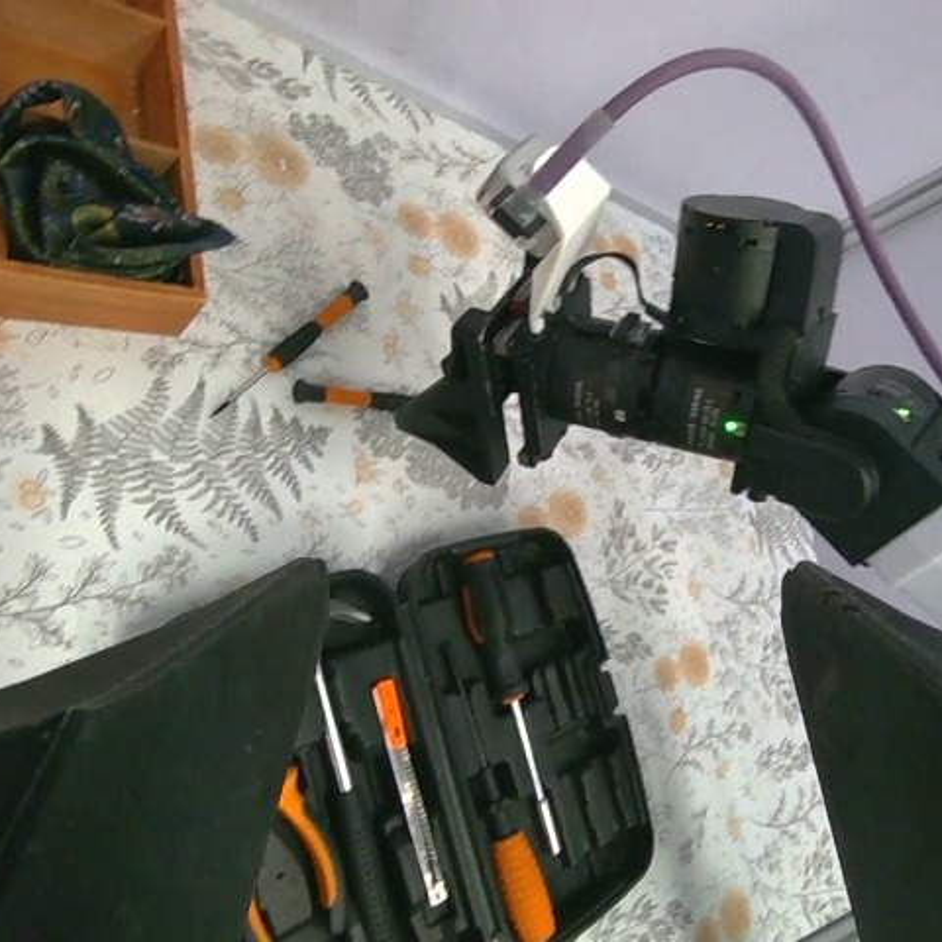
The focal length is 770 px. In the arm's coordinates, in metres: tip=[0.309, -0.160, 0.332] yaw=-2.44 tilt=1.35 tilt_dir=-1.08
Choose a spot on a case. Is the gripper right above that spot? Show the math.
Case: at (615, 795)
Spot straight below the gripper: (108, 706)
Gap right in the picture ≈ 0.321 m
Gap up in the picture ≈ -0.040 m
Picture right, in the arm's axes = (cos(yaw), sin(yaw)) = (cos(-2.44), sin(-2.44)) = (-0.764, -0.645)
Picture up, in the arm's axes = (-sin(yaw), cos(yaw)) = (0.645, -0.764)
Move = gap right × picture right + gap up × picture up = 0.321 × (-0.764, -0.645) + (-0.040) × (0.645, -0.764) = (-0.271, -0.176) m
Target = tip + move = (0.309, -0.160) + (-0.271, -0.176) = (0.038, -0.336) m
Distance to move = √((-0.271)² + (-0.176)²) = 0.323 m
Lined up (within 0.02 m)? 0.323 ≥ 0.02, so no
